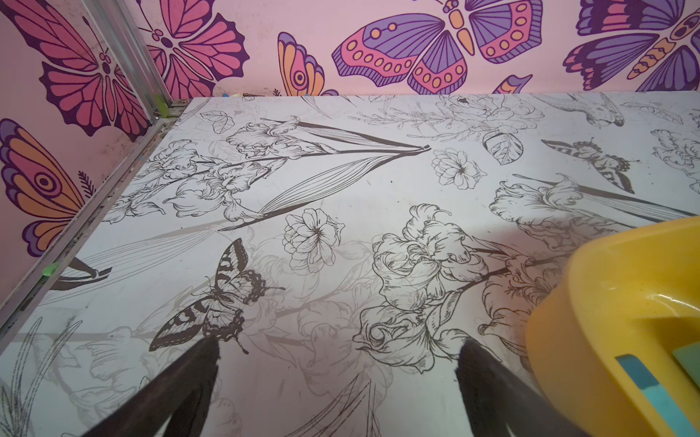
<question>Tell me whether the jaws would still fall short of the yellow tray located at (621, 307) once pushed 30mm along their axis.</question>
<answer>Yes.</answer>
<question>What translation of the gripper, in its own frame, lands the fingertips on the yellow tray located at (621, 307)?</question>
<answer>Right by 0.198m, down by 0.045m and forward by 0.065m.</answer>
